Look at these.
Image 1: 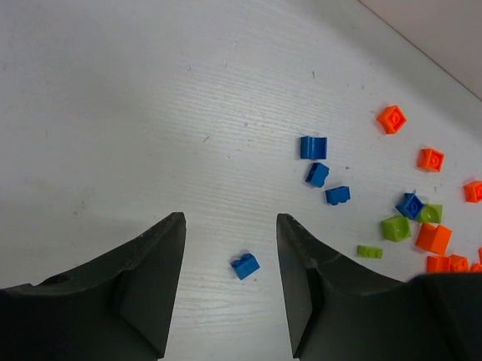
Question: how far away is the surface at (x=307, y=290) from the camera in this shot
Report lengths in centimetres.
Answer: 8.2cm.

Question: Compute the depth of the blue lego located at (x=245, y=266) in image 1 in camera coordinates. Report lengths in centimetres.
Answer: 21.5cm.

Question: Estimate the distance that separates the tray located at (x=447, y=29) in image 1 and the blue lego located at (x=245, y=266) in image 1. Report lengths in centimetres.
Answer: 21.6cm.

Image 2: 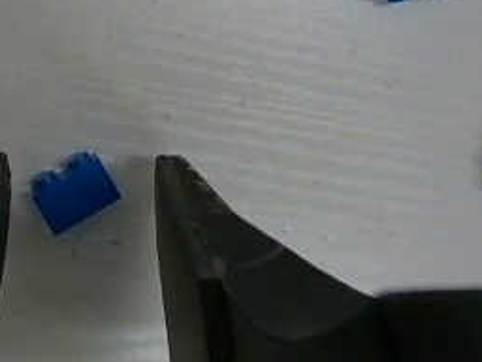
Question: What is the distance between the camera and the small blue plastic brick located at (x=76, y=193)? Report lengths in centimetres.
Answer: 14.6cm.

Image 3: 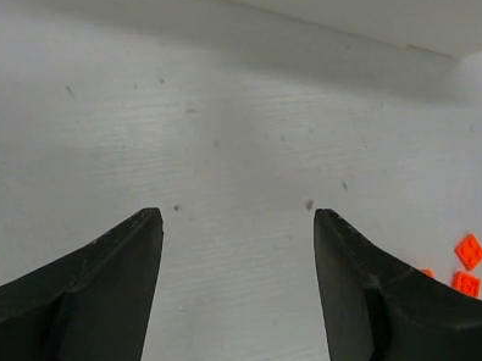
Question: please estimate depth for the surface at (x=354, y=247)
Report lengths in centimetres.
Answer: 10.7cm.

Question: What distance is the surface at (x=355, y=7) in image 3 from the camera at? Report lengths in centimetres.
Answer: 24.5cm.

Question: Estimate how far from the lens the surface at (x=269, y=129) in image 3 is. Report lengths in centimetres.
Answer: 25.1cm.

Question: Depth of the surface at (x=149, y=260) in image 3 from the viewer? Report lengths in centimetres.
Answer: 13.5cm.

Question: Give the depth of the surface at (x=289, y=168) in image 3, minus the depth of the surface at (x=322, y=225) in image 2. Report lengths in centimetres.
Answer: 8.1cm.

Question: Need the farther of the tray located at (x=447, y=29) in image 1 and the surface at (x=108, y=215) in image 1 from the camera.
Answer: The tray located at (x=447, y=29) in image 1.

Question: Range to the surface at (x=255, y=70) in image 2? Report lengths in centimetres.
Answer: 15.8cm.

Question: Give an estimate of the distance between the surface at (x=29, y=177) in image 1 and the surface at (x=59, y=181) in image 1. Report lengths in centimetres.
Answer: 1.5cm.

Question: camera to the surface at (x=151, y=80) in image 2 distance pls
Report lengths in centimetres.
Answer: 15.2cm.

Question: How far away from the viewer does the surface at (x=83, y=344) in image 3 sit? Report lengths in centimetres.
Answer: 8.5cm.

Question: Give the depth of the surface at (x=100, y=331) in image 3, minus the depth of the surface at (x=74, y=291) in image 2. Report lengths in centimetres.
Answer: -6.3cm.

